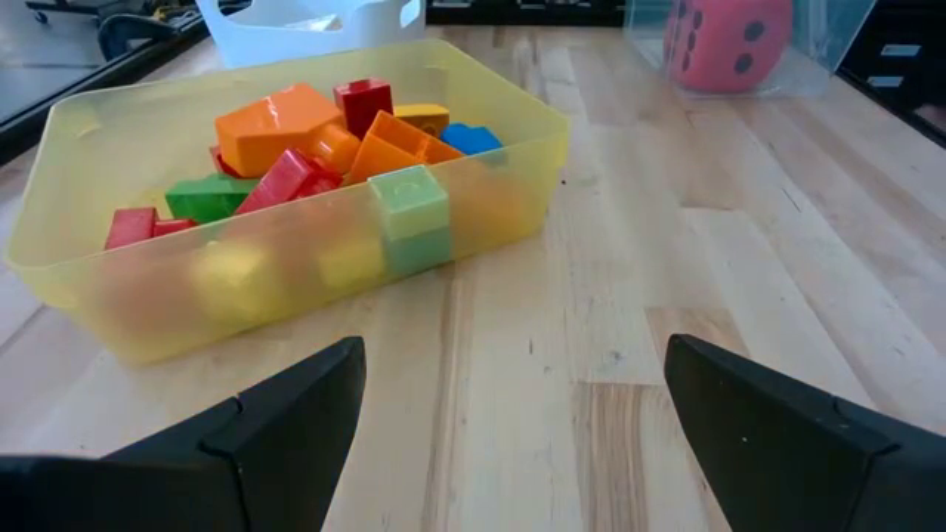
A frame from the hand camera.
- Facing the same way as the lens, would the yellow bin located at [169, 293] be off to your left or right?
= left
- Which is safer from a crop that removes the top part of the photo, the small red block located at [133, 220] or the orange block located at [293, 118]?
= the small red block
